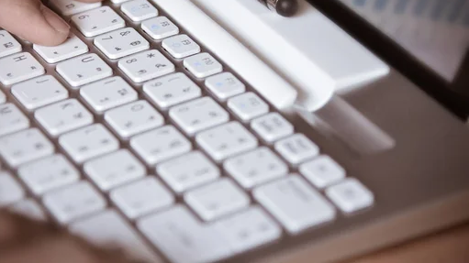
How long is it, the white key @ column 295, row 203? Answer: 0.9 in
